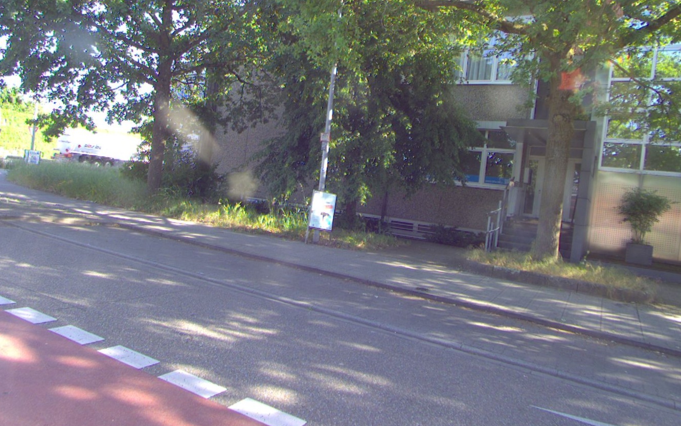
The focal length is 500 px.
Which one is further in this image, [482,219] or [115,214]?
[482,219]

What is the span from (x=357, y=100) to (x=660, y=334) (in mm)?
8976

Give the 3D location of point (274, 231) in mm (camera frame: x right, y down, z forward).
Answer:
(-1714, 471, 12939)

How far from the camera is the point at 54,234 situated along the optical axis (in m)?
9.71

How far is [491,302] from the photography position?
825 cm

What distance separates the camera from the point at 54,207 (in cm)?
1275

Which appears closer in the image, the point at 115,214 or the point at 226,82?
the point at 115,214

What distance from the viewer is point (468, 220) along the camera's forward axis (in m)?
19.5

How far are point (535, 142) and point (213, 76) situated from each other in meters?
13.5

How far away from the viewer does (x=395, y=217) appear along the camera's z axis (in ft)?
68.6

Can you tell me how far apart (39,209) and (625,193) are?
52.1 feet

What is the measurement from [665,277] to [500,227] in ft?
13.9

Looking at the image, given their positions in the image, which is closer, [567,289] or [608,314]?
[608,314]

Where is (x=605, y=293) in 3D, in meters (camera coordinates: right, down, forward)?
(4.75, 1.39, 9.56)

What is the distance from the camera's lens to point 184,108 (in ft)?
70.0

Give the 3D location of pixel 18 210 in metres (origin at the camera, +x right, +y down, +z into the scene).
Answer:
(-7.66, -0.04, 11.45)

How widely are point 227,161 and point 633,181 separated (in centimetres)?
1698

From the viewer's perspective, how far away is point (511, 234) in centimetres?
1641

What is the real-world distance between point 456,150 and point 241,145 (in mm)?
12598

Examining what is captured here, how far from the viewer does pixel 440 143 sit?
49.2ft

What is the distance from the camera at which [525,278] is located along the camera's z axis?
33.3 feet

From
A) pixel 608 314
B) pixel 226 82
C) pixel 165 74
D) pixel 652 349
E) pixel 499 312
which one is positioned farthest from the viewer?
pixel 226 82

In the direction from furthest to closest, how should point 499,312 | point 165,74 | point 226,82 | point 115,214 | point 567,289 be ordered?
point 226,82
point 165,74
point 115,214
point 567,289
point 499,312
